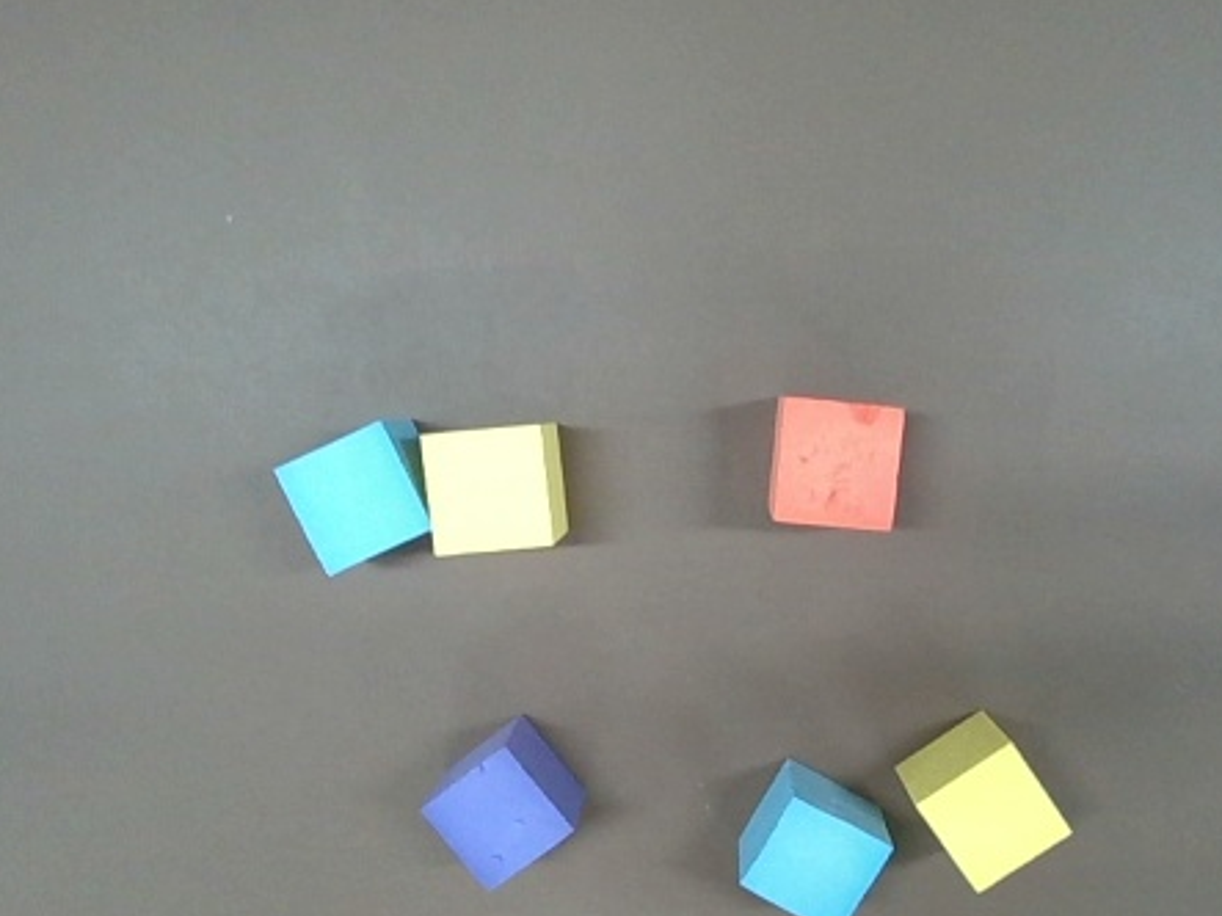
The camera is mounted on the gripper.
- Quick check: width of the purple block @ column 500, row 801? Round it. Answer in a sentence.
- I'd estimate 8 cm.
